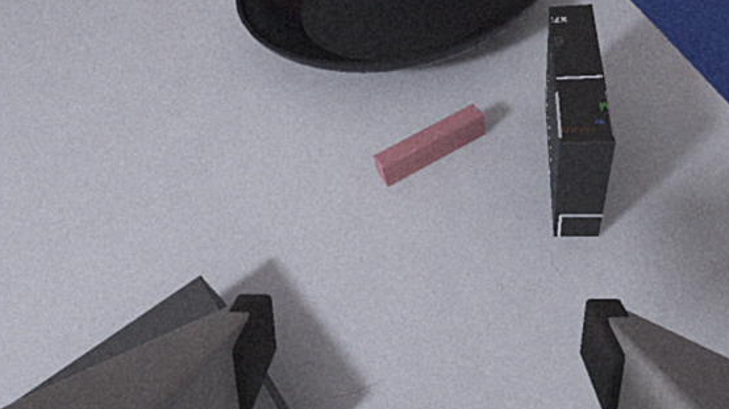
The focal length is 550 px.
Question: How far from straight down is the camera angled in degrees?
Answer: 39°

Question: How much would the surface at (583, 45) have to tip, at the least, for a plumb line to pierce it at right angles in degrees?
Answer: 0°

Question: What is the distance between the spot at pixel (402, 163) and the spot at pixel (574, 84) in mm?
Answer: 93 millimetres

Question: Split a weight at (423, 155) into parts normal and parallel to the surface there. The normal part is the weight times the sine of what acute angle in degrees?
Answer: 1°

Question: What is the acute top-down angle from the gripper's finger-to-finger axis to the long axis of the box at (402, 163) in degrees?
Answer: 31°

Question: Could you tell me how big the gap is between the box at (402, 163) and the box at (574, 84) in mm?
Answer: 31 millimetres

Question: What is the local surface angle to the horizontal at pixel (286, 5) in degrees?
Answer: 26°

